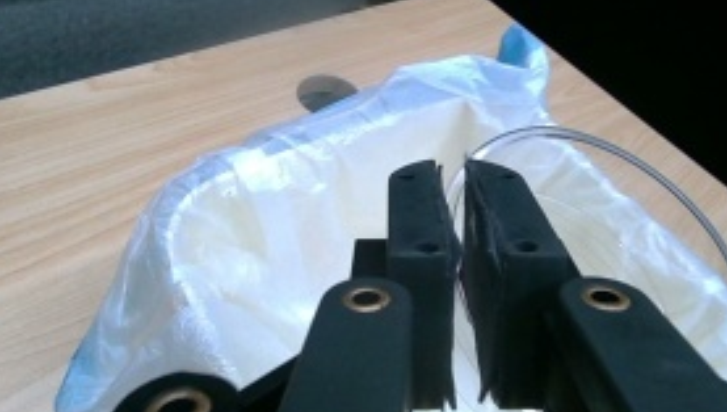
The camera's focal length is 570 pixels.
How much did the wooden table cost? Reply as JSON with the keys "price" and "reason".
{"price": null, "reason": "The photo doesn't show what the table cost."}
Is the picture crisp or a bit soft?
A bit soft
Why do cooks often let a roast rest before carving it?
Resting helps the meat hold on to its juices, so less runs out when it is cut.
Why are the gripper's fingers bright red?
The gripper's fingers are black, not red.
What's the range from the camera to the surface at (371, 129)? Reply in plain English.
Judging by eye, the surface at (371, 129) is 0.210 meters from the camera.
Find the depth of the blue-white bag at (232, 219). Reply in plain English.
Judging by eye, the blue-white bag at (232, 219) is 0.186 meters from the camera.
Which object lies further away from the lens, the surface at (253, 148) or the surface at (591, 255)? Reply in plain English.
Comparing the surface at (253, 148) with the surface at (591, 255), the object at greater depth is the surface at (591, 255).
